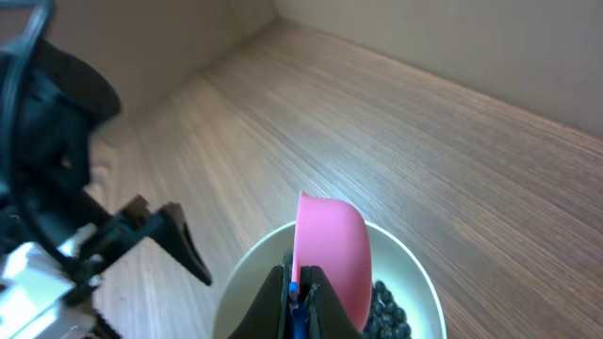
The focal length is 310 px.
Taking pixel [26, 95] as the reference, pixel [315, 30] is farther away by 20.4 inches.
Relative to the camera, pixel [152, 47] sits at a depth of 29.1 inches.
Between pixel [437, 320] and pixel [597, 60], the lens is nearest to pixel [437, 320].
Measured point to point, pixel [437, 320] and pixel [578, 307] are 5.7 inches apart.
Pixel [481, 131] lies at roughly 14.5 inches from the camera.
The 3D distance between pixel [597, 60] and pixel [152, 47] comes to 31.7 inches.
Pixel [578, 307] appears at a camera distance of 9.4 inches.
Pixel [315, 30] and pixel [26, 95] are 24.4 inches apart.
